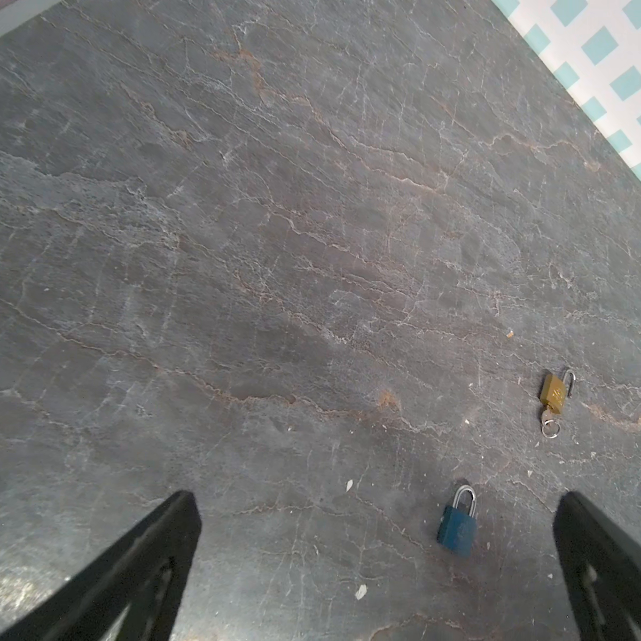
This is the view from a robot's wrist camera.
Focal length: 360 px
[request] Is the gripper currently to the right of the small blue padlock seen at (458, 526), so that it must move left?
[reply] No.
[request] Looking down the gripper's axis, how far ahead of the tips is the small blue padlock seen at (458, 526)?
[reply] About 10.1 centimeters.
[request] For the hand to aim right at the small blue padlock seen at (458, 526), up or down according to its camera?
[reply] Down.
